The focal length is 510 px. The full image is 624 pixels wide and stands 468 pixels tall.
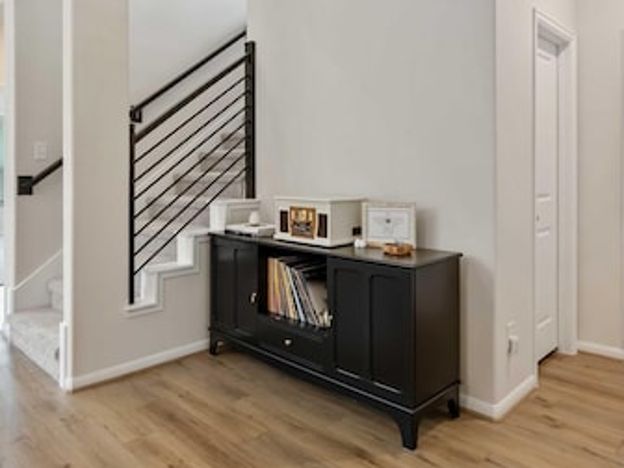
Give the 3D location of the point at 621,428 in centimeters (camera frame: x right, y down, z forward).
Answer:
(136, 84, 235)

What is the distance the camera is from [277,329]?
2.77m

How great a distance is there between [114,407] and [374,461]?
4.22 feet

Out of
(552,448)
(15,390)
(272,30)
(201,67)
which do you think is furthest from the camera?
(201,67)

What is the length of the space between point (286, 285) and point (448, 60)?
1.41 metres

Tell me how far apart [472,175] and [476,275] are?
47cm

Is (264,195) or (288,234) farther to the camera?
(264,195)

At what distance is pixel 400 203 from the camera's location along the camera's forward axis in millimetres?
2533

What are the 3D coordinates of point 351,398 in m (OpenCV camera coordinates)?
(0.18, 0.74, 2.42)

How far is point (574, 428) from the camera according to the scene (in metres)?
2.35

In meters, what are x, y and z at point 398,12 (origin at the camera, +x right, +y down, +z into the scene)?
(0.45, -1.16, 2.55)

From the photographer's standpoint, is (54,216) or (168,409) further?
(54,216)

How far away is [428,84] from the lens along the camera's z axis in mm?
2476

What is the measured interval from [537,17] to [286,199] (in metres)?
1.63

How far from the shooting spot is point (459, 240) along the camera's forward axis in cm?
244

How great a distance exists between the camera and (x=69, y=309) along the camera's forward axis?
2721 mm

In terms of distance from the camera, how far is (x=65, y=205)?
2.69 metres

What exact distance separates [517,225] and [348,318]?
0.94 m

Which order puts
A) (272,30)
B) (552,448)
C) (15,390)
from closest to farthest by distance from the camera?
1. (552,448)
2. (15,390)
3. (272,30)

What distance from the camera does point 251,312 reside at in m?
2.94

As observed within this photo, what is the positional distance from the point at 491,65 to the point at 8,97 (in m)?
3.22

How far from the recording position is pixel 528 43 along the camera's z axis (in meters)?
2.49

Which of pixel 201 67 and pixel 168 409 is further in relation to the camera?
pixel 201 67
